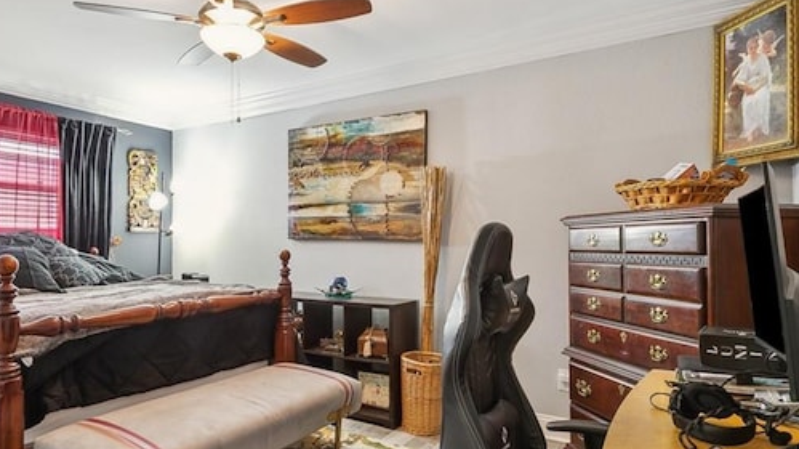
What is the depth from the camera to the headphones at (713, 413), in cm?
121.8
